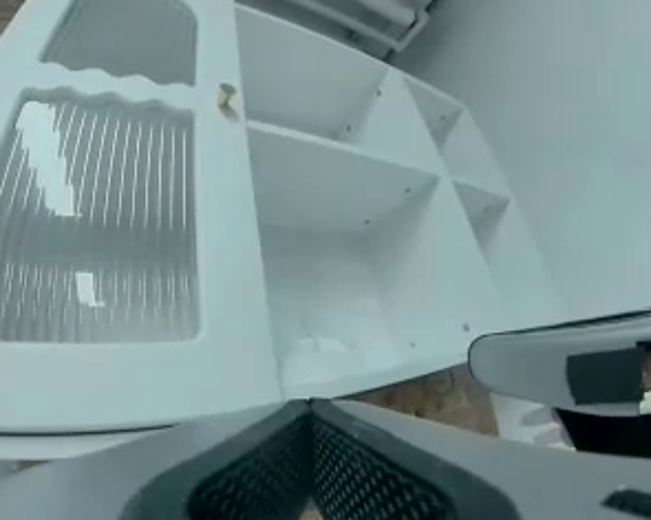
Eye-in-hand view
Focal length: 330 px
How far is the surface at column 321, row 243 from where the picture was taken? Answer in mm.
668

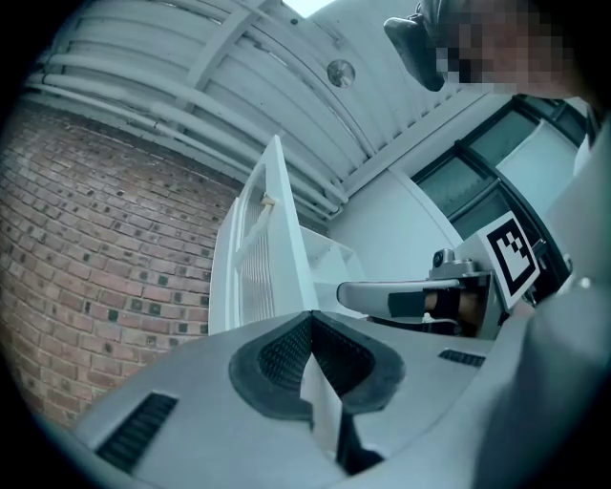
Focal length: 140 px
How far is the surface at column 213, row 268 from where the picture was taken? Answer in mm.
535

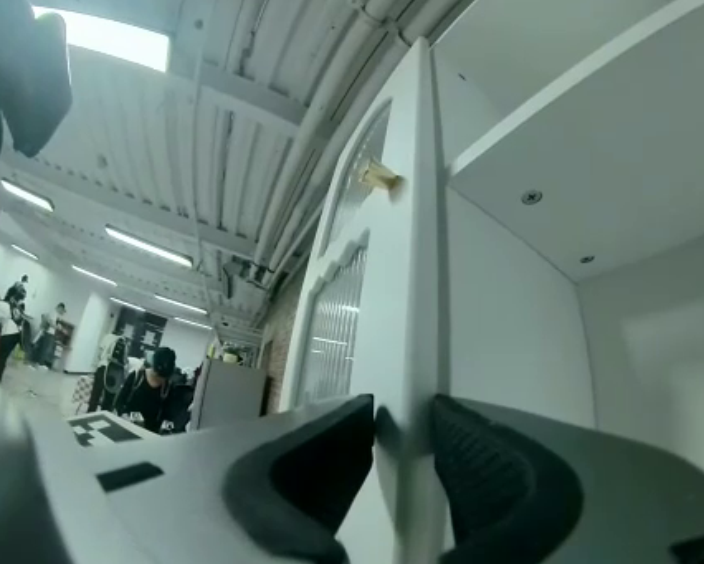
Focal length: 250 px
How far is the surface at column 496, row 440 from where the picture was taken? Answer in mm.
56

